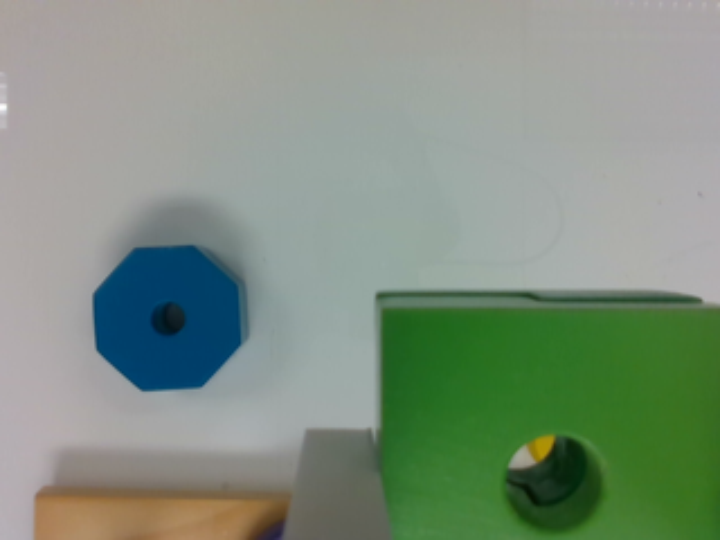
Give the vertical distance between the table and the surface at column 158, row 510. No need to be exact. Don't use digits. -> Two centimetres
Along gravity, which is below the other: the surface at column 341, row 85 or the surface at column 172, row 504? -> The surface at column 341, row 85
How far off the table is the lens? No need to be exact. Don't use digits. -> Thirty-seven centimetres
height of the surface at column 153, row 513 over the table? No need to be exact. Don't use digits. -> Two centimetres
